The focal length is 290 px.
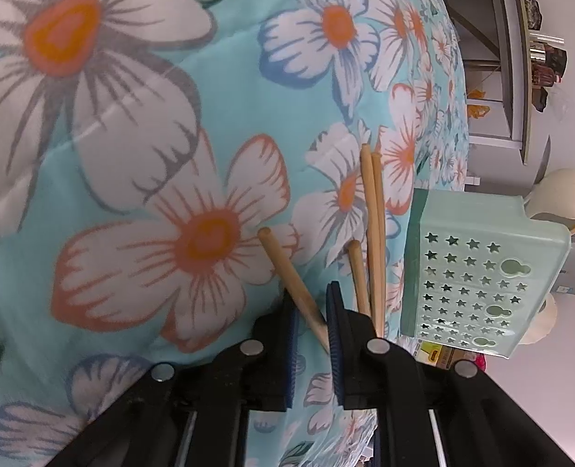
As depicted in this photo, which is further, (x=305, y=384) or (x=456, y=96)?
(x=456, y=96)

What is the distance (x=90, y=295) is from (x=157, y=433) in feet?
0.109

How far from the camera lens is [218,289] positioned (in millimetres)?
75

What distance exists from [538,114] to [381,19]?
2242 millimetres

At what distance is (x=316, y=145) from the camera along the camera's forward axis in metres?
0.091

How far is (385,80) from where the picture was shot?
119mm

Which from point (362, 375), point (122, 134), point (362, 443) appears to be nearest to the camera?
point (122, 134)

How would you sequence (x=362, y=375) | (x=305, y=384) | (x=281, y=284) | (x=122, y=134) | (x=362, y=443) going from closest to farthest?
(x=122, y=134), (x=362, y=375), (x=281, y=284), (x=305, y=384), (x=362, y=443)

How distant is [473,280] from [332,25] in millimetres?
210

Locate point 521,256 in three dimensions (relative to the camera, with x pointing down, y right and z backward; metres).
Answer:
(0.018, 0.167, -0.153)

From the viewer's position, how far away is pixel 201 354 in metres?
0.077

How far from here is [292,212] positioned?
0.092 meters

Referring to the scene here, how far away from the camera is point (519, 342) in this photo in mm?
202

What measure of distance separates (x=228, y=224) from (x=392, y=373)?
0.058 metres

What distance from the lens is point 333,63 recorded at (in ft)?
0.277

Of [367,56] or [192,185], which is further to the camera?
[367,56]

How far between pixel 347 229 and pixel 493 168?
243.5 cm

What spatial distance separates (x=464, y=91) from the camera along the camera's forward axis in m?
0.346

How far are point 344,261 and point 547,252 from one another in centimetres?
15.4

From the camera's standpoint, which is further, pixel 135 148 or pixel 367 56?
pixel 367 56

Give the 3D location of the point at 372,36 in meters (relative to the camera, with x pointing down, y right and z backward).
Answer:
(-0.087, 0.036, -0.100)

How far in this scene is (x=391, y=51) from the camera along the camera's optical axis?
0.112m

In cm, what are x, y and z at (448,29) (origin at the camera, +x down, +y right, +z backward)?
(-25.9, 20.0, -24.8)
